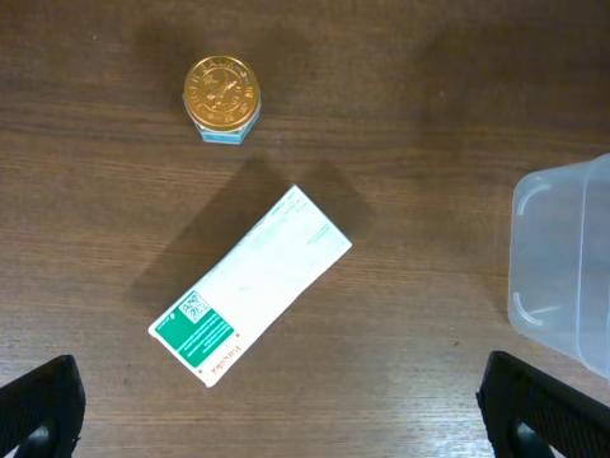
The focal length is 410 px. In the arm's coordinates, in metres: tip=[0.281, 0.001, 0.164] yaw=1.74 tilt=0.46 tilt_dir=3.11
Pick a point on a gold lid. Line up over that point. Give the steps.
Gold lid: pixel (221, 89)
Where the gripper would land: (259, 286)
Offset right in the image ≈ -0.021 m
Offset up in the image ≈ 0.107 m
Image right, in the arm's axes = (cos(yaw), sin(yaw)) = (cos(1.74), sin(1.74)) = (-0.168, 0.986)
Image up, in the arm's axes = (-sin(yaw), cos(yaw)) = (-0.986, -0.168)
Move = offset right × image right + offset up × image up = -0.021 × (-0.168, 0.986) + 0.107 × (-0.986, -0.168) = (-0.102, -0.039) m
New position = tip + move = (0.281, 0.001) + (-0.102, -0.039) = (0.179, -0.038) m
Length of the move = √((-0.102)² + (-0.039)²) = 0.109 m
Lined up before the move (within 0.02 m)? 0.109 ≥ 0.02, so no
